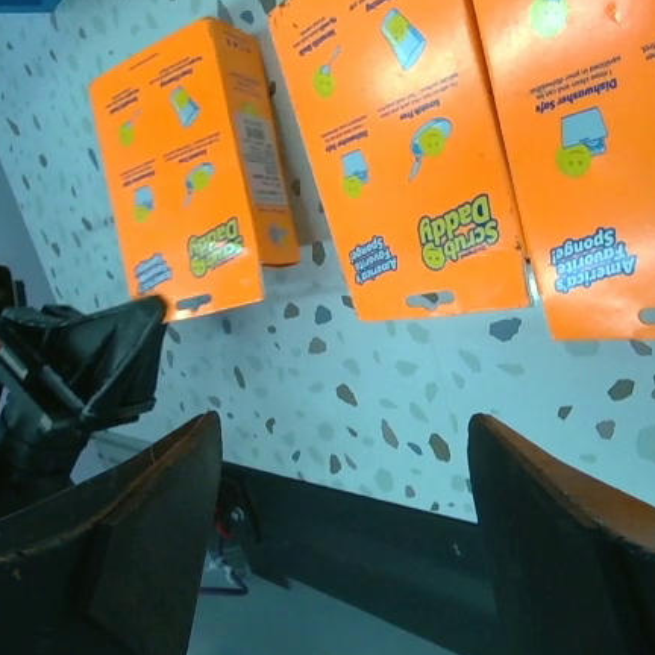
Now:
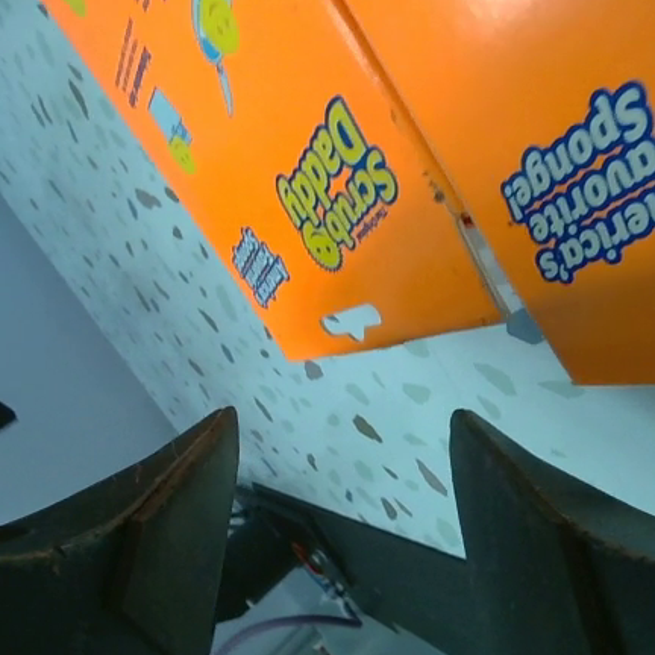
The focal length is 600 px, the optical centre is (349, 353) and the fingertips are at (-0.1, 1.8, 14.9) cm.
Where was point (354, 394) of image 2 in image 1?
[348, 367]
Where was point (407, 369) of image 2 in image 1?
[405, 350]
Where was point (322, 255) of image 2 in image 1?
[431, 261]
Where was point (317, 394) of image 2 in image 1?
[310, 366]
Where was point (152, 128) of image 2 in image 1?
[335, 166]
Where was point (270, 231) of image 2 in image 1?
[397, 241]
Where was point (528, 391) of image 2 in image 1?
[489, 371]
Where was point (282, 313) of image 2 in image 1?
[375, 289]
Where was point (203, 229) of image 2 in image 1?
[334, 230]
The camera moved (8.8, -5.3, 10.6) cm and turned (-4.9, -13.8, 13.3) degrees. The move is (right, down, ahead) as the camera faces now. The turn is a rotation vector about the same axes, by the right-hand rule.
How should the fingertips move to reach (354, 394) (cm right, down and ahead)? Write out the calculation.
In image 1: (348, 367)
Lens distortion: small
With the camera's turn undone = (348, 367) rotated by (4.9, 13.8, -13.3) degrees = (492, 298)
Parallax in x = 492 - 354 = 138 px
Pixels from centre = 492 - 349 = 143 px
Depth = (focal length * move right - pixels from centre * move ahead) / parallax = (600 * 8.8 - 143 * 10.6) / 138 = (5280 - 1515.8) / 138 = 3764.2 / 138 = 27.3 cm
Right of the camera = (x - centre x) * depth / focal length = (354 - 349) * 27.3 / 600 = 0.2 cm
Down from the camera = (y - centre y) * depth / focal length = (394 - 353) * 27.3 / 600 = 1.9 cm
From the fingertips = (right, down, depth) - fingertips = (0.2, 1.9, 27.3) - (-0.1, 1.8, 14.9) = (0.3, 0.1, 12.4) cm
Between the fingers? no
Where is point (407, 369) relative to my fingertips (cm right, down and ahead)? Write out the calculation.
In image 1: (405, 350)
Lens distortion: small
With the camera's turn undone = (405, 350) rotated by (4.9, 13.8, -13.3) degrees = (548, 266)
Parallax in x = 548 - 407 = 141 px
Pixels from centre = 548 - 349 = 199 px
Depth = (focal length * move right - pixels from centre * move ahead) / parallax = (600 * 8.8 - 199 * 10.6) / 141 = (5280 - 2109.4) / 141 = 3170.6 / 141 = 22.5 cm
Right of the camera = (x - centre x) * depth / focal length = (407 - 349) * 22.5 / 600 = 2.2 cm
Down from the camera = (y - centre y) * depth / focal length = (369 - 353) * 22.5 / 600 = 0.6 cm
From the fingertips = (right, down, depth) - fingertips = (2.2, 0.6, 22.5) - (-0.1, 1.8, 14.9) = (2.3, -1.2, 7.6) cm
Between the fingers? no
